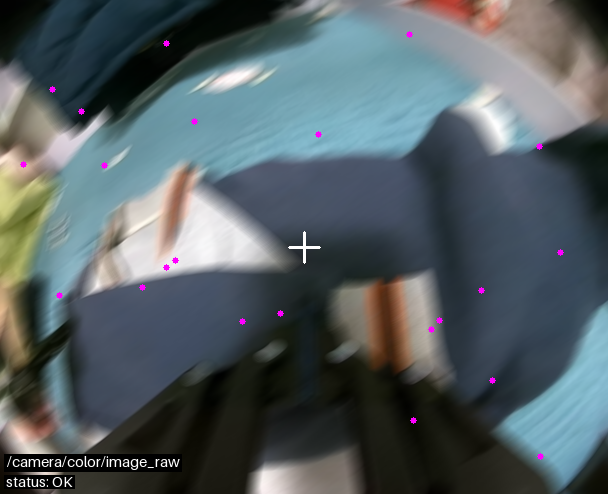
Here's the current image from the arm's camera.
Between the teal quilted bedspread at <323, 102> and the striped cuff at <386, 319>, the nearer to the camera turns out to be the striped cuff.
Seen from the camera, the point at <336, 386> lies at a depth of 2.7 inches.
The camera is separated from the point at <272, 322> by 4.7 inches.
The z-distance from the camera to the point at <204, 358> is 4.8 inches.
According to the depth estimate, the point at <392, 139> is 6.6 inches from the camera.
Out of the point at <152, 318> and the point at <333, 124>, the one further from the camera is the point at <333, 124>.
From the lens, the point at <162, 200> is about 6.9 inches away.
